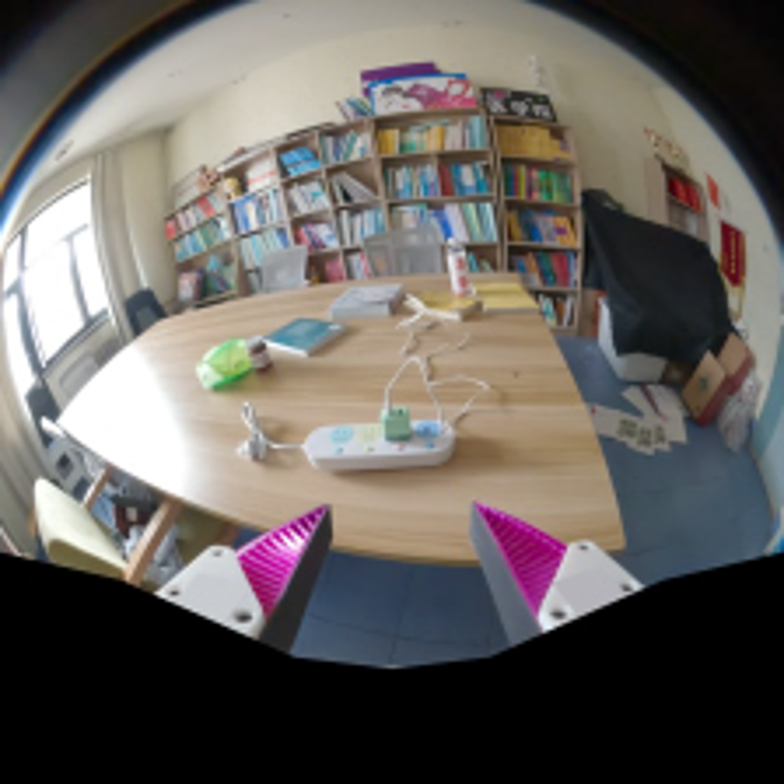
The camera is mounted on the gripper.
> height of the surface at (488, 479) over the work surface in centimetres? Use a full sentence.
Measured up from the work surface, the surface at (488, 479) is at 0.0 cm.
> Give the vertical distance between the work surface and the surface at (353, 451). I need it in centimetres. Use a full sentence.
Measured up from the work surface, the surface at (353, 451) is at 3.6 cm.
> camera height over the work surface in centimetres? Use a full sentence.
The lens's height over the work surface is 36.1 cm.
